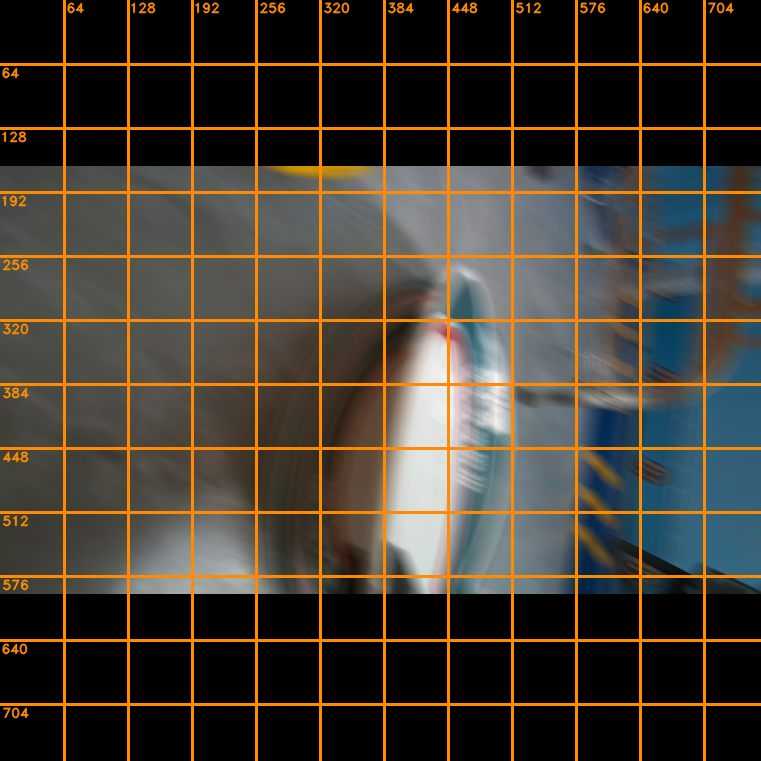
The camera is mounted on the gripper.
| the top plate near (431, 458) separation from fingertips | 80 millimeters |
